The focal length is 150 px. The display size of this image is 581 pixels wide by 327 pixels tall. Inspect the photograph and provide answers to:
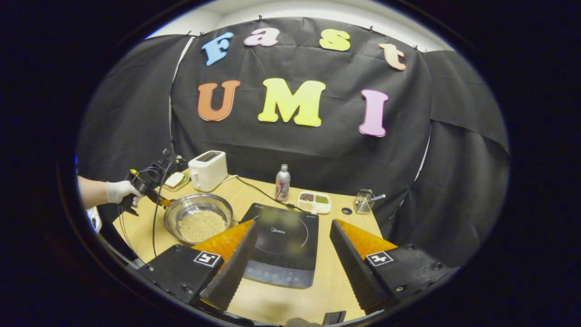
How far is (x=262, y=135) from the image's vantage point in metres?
0.819

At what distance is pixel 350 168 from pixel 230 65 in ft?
3.521

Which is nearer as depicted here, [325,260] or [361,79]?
[325,260]

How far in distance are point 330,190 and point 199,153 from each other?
3.122 ft

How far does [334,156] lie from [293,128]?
0.290 meters

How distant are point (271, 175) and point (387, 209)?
0.868m

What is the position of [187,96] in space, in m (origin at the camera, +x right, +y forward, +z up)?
(-0.767, 0.744, 0.596)

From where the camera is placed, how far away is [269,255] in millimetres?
332

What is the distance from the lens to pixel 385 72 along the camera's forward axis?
57.0cm

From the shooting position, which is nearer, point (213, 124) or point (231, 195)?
point (231, 195)

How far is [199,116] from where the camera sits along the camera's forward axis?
0.809 metres

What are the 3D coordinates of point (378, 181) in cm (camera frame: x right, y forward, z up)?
(53.8, 79.5, -10.0)

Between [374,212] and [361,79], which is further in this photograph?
[374,212]

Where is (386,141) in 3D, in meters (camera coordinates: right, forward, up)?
(0.548, 0.708, 0.169)

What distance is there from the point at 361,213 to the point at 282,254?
0.430m

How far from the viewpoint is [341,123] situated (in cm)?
73.5

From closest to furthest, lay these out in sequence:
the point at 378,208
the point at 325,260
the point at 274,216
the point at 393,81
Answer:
the point at 325,260 → the point at 274,216 → the point at 393,81 → the point at 378,208

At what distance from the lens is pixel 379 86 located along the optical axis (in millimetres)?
618

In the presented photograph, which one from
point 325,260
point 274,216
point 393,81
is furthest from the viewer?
point 393,81

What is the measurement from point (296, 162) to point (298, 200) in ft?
0.864

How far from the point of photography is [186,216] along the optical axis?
40.7cm

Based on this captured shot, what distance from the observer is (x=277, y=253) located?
342 millimetres

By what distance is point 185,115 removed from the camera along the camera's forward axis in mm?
802
